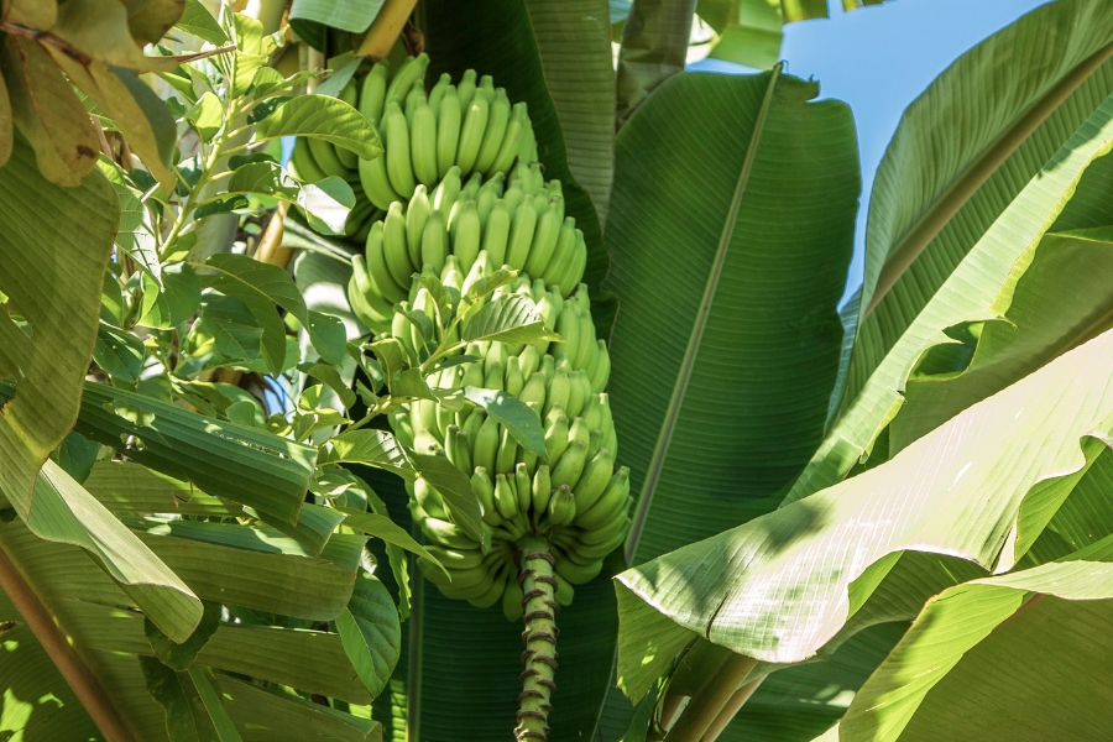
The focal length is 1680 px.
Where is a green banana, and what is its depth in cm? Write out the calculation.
Position in the image: (398, 151)
Endpoints: (392, 100), (405, 198)
Apparent span = √((405 - 392)² + (198 - 100)²) = 99 px
Physical span ≈ 14.0 cm
Distance = focal length · physical span / apparent span = 1680 · 14.0 / 99 = 237.6 cm
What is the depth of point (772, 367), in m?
2.60
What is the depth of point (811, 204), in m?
2.75
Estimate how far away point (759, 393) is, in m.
2.58
